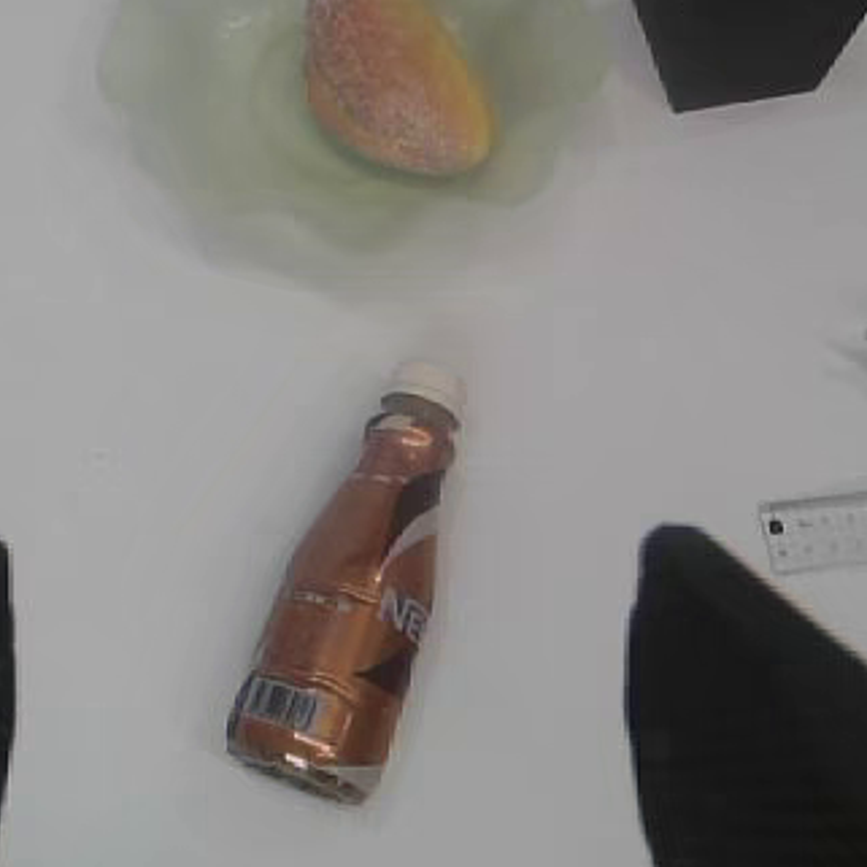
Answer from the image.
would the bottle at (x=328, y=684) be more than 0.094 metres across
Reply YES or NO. NO
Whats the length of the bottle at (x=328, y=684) The true length of the bottle at (x=328, y=684), not its pixel size, is 0.164 metres.
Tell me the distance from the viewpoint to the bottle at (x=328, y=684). The camera is separated from the bottle at (x=328, y=684) by 0.459 metres.
